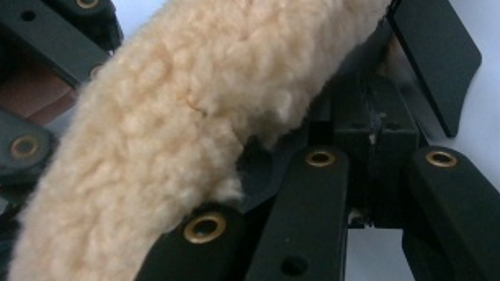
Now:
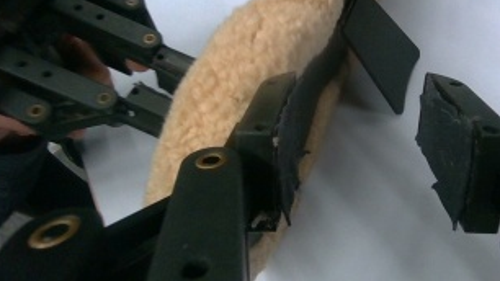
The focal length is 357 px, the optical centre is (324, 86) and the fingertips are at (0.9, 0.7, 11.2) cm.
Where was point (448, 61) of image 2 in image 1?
out of view
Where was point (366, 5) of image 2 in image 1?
out of view
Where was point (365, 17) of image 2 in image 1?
[422, 1]
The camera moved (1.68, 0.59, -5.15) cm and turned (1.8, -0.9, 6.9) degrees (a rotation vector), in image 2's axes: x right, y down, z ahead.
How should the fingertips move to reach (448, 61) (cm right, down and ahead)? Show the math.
Same point in image 1: out of view, so can't triangulate
Estimated depth ≈ 23.3 cm
Right of the camera = (x - centre x) · depth / focal length = (448 - 324) · 23.3 / 357 = 8.1 cm
Down from the camera = (y - centre y) · depth / focal length = (61 - 86) · 23.3 / 357 = -1.6 cm
From the fingertips = (right, down, depth) - fingertips = (8.1, -1.6, 23.3) - (0.9, 0.7, 11.2) = (7.2, -2.3, 12.1) cm
Would the fingertips close on that exact spot? no
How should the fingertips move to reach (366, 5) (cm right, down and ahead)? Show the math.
Same point in image 1: out of view, so can't triangulate
Estimated depth ≈ 20.4 cm
Right of the camera = (x - centre x) · depth / focal length = (366 - 324) · 20.4 / 357 = 2.4 cm
Down from the camera = (y - centre y) · depth / focal length = (5 - 86) · 20.4 / 357 = -4.6 cm
From the fingertips = (right, down, depth) - fingertips = (2.4, -4.6, 20.4) - (0.9, 0.7, 11.2) = (1.5, -5.3, 9.2) cm
Would the fingertips close on that exact spot? no
